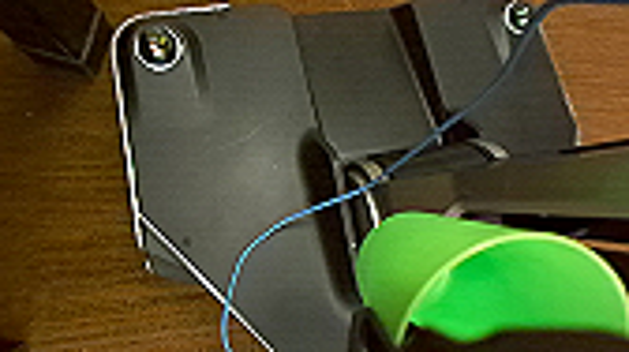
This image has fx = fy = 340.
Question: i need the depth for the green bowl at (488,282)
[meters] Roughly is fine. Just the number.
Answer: 0.17

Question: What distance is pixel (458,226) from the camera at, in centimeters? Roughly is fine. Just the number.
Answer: 14

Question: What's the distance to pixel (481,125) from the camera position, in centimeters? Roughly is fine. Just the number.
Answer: 50

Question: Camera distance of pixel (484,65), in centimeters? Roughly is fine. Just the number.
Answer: 52

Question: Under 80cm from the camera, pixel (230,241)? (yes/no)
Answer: Yes.

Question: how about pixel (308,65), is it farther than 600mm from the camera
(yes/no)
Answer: No.

